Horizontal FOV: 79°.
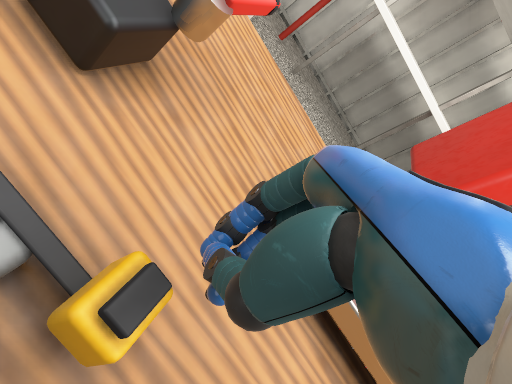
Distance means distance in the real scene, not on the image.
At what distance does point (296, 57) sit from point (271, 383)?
321.6 cm

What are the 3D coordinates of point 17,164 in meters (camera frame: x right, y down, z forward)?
(-0.147, -0.017, 0.193)

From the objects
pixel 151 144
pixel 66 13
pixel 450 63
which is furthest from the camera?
pixel 450 63

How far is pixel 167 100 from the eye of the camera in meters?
0.320

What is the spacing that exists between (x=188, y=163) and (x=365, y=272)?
10.15 inches

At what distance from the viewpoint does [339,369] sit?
1.211ft

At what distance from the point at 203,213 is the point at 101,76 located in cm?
14.8

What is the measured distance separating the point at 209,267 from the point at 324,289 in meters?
0.073

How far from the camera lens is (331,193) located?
0.104 metres

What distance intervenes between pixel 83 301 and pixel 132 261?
30mm

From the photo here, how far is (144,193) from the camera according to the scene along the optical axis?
25.6cm

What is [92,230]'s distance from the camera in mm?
212

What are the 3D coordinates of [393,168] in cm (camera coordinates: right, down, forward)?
(4.4, -0.7, 9.9)

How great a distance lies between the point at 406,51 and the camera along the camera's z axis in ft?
7.171

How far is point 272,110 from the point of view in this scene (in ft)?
1.641

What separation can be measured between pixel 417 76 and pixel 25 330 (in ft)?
8.476

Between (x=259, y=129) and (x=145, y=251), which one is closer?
(x=145, y=251)

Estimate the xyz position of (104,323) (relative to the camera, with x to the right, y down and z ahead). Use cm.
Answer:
(-7.0, 6.0, 14.4)

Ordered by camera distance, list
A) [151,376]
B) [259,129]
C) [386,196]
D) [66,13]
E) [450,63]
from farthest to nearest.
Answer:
[450,63] > [259,129] > [66,13] > [151,376] > [386,196]

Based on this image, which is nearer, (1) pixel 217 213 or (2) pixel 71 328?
(2) pixel 71 328

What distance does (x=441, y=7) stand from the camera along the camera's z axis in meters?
2.701

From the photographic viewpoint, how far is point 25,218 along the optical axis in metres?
0.162

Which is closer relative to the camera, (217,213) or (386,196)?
(386,196)
